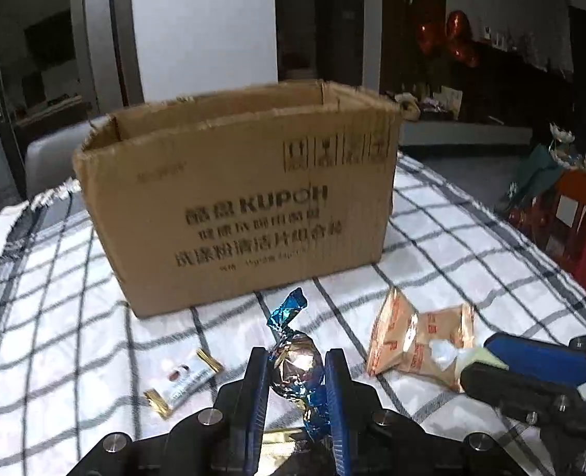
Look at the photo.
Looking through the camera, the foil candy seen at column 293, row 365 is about 11.3 cm away.
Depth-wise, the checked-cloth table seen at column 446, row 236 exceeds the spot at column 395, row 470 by 28.7 cm.
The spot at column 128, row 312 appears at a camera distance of 25.6 cm.
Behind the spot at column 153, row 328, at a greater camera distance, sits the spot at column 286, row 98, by 7.9 cm.
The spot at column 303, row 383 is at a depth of 11.1 cm.
